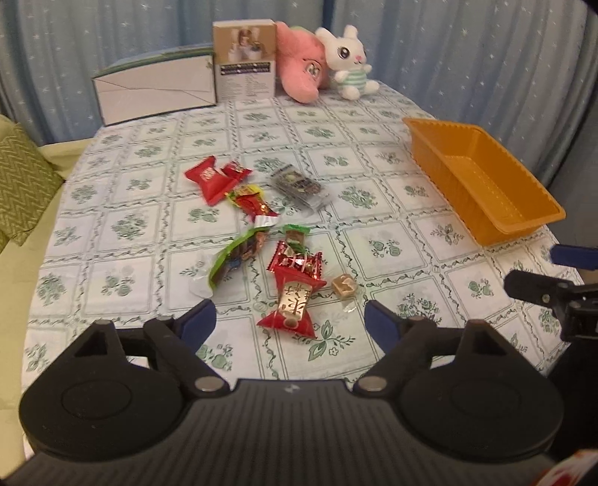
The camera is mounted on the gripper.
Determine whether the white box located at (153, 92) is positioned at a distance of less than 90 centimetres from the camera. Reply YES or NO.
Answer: YES.
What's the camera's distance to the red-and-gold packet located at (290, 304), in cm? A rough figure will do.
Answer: 23
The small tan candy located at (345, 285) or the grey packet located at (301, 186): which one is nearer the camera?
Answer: small tan candy
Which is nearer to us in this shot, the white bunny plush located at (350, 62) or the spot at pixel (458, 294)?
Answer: spot at pixel (458, 294)
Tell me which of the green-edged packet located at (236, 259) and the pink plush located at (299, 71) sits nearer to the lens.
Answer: green-edged packet
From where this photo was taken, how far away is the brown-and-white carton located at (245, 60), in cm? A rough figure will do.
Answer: 51
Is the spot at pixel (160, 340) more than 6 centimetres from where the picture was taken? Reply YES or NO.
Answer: YES.
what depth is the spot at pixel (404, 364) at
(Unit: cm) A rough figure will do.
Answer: 7
